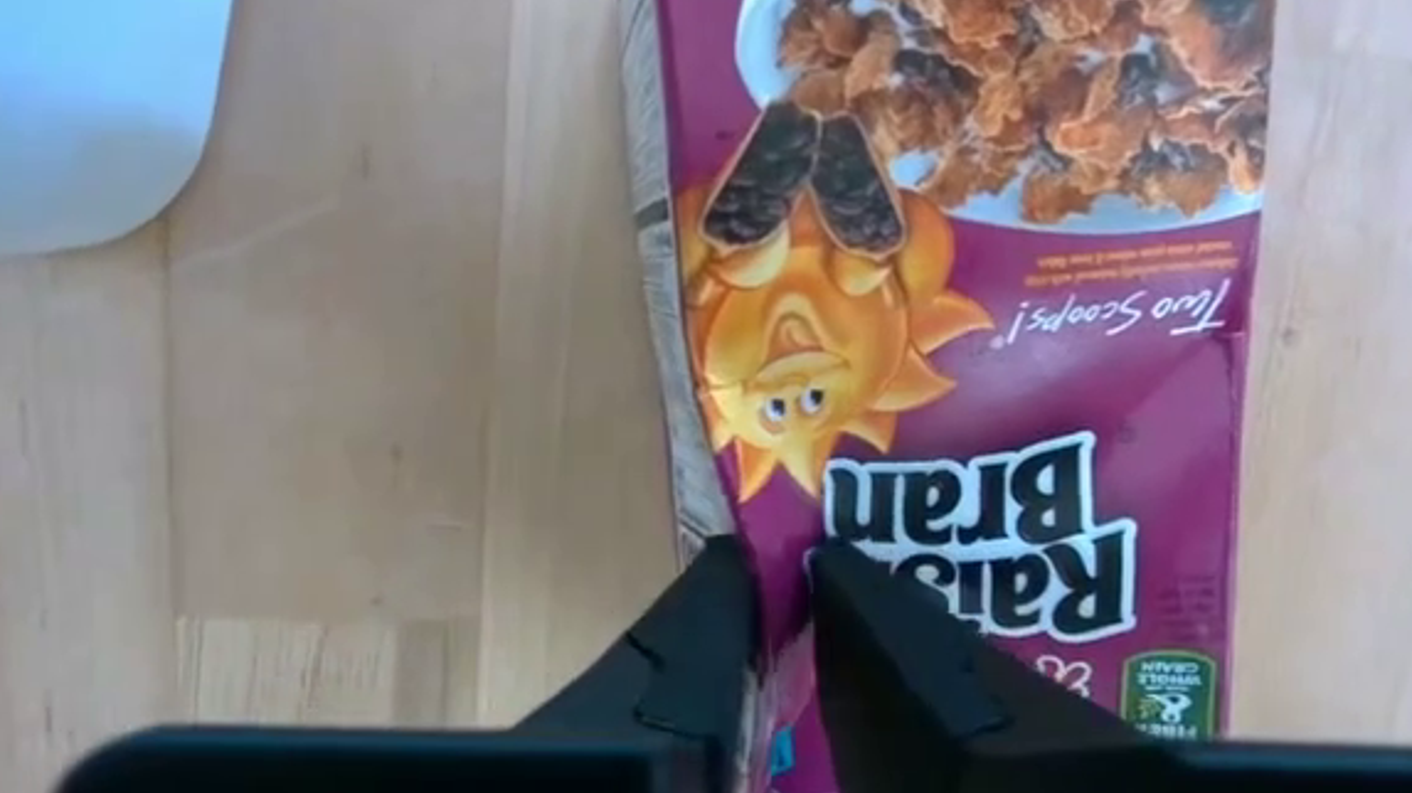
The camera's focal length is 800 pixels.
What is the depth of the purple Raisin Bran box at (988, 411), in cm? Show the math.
Actual size ~ 6.8 cm
Edge pixels: (701, 411), (1240, 411)
Size in the image = 1240 - 701 = 539 px
Distance from the camera = focal length * actual size / size in the image = 800 * 6.8 / 539 = 10.1 cm
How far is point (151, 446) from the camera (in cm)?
12.0
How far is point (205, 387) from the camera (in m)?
0.120
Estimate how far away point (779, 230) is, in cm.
9.2
